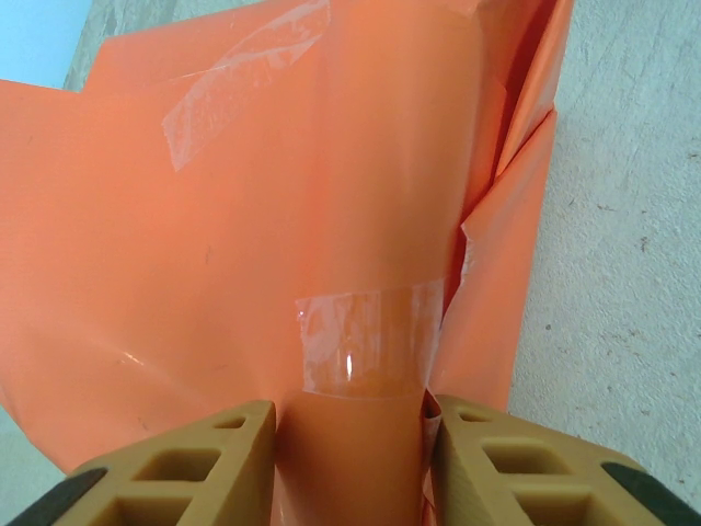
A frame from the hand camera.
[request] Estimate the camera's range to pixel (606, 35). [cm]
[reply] 13.2 cm
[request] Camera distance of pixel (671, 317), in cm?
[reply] 11.4 cm
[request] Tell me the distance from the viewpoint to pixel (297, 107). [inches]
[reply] 3.9 in
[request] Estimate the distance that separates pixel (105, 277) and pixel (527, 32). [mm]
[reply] 128 mm
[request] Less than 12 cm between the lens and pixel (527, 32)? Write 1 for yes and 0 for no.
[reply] 1
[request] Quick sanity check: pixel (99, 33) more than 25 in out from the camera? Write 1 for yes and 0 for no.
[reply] 0
